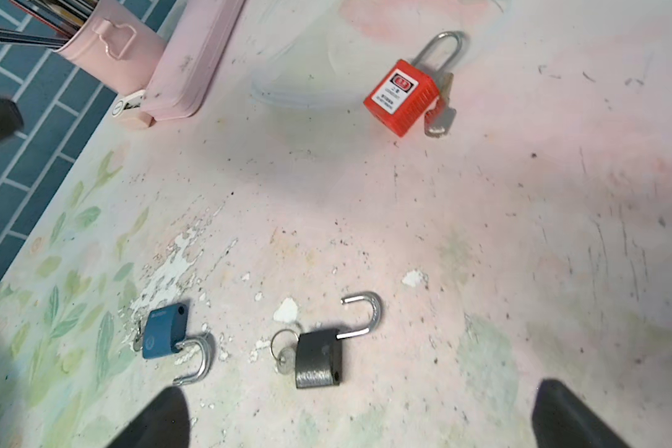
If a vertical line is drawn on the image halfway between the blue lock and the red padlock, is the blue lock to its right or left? left
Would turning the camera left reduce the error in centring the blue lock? yes
